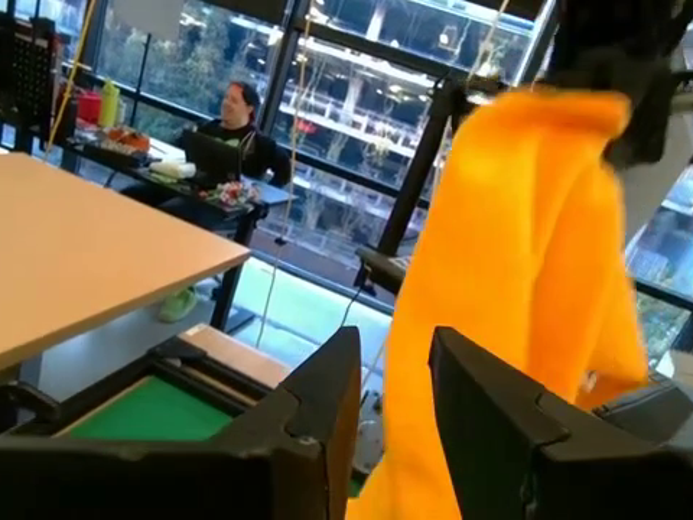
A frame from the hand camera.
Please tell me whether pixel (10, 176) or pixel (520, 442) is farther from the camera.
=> pixel (10, 176)
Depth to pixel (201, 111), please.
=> ~11.1ft
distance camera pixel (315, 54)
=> ~10.4ft
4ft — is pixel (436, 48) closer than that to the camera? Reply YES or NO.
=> NO
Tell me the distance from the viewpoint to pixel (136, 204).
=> ~4.0ft
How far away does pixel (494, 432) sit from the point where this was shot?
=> ~0.2ft
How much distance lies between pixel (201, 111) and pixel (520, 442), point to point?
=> ~12.0ft
